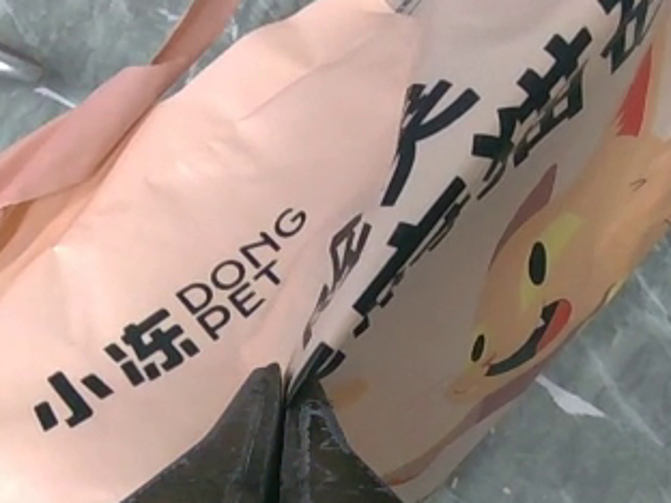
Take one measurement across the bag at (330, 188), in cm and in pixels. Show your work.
True span ≈ 13.0 cm
Opposite edges: (190, 19), (509, 403)
Span in pixels = √((509 − 190)² + (403 − 19)²) = 499 px
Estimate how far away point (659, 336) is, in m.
0.293
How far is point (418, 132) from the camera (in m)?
0.133
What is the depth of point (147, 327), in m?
0.169
